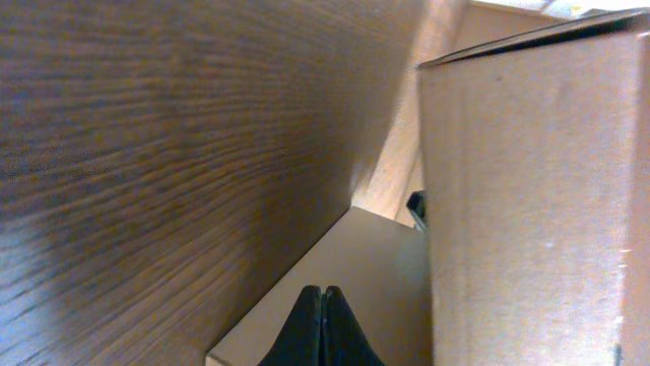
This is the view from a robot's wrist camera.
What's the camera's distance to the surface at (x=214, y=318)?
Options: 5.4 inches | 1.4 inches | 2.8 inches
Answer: 5.4 inches
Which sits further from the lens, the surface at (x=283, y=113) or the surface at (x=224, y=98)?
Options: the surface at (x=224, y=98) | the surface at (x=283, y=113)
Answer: the surface at (x=283, y=113)
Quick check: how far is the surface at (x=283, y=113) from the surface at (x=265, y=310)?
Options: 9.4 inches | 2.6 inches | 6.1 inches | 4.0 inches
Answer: 4.0 inches
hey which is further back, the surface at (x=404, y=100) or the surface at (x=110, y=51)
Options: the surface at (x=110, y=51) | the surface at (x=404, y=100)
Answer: the surface at (x=404, y=100)
